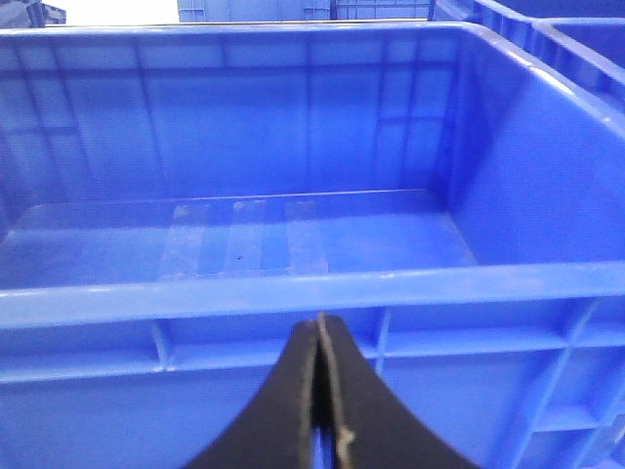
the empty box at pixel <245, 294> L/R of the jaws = left
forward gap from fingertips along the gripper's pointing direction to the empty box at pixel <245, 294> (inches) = 0.9
